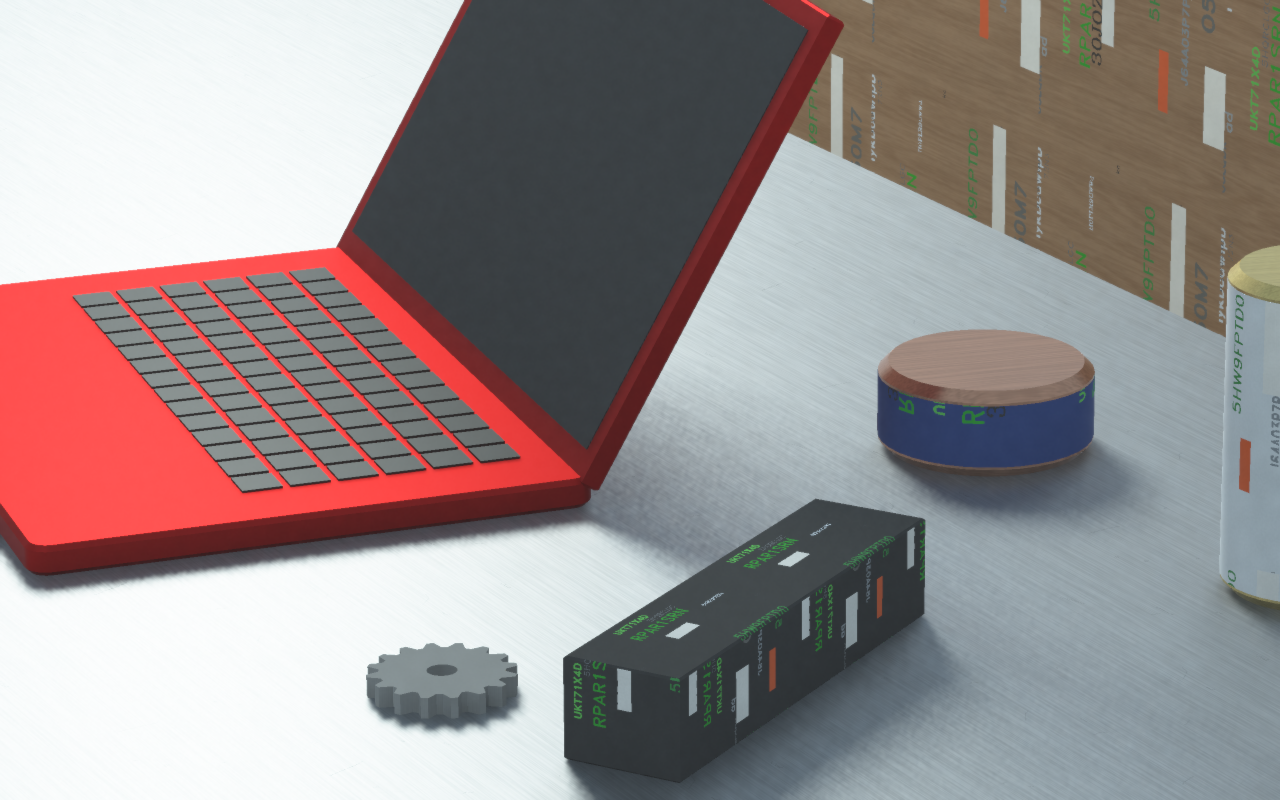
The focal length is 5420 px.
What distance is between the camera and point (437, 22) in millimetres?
2764

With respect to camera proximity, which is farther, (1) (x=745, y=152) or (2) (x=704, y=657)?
(1) (x=745, y=152)

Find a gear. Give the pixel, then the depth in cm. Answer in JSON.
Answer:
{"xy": [442, 680], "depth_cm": 188.1}

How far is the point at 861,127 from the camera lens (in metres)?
3.133

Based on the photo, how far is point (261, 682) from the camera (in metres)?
1.902

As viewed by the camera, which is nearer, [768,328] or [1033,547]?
[1033,547]

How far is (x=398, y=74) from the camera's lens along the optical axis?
105.08 inches

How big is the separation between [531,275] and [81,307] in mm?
216

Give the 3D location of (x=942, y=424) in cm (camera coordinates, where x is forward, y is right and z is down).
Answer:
(209.4, 11.7, 0.9)

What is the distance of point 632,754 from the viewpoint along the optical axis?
1818 mm

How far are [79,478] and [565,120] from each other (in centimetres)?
26.9

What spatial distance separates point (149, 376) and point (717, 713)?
1.433 ft

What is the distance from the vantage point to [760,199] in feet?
8.070

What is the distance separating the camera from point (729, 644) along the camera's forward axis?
182.9cm

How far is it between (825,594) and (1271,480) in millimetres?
176

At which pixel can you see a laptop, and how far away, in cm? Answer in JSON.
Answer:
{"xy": [422, 306], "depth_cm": 225.4}

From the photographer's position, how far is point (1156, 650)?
1.924 m

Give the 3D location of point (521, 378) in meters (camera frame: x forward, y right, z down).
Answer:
(2.145, -0.047, -0.009)

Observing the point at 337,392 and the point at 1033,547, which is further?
the point at 337,392
